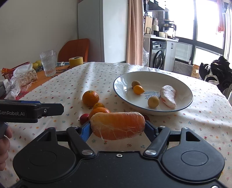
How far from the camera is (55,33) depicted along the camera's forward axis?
0.98m

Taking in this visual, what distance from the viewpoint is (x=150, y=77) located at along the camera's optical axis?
1.099ft

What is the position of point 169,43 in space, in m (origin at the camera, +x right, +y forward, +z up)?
(1.053, 1.911, 1.083)

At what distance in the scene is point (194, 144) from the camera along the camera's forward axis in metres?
0.05

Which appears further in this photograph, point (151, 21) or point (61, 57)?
point (151, 21)

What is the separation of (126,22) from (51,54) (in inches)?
38.11

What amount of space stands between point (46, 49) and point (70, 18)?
503 mm

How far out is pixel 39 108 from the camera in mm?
108

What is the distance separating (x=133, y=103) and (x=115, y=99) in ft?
0.15

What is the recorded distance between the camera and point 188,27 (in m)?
1.86

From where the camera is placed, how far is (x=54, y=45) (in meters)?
1.04

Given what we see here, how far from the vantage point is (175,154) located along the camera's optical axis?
0.05m

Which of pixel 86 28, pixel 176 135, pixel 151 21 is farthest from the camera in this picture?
pixel 151 21

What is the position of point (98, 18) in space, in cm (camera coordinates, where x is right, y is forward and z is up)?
(-20.9, 85.3, 76.0)

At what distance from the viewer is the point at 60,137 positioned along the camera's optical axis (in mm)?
78

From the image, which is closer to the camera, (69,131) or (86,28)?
(69,131)

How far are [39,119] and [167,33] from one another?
291.3 cm
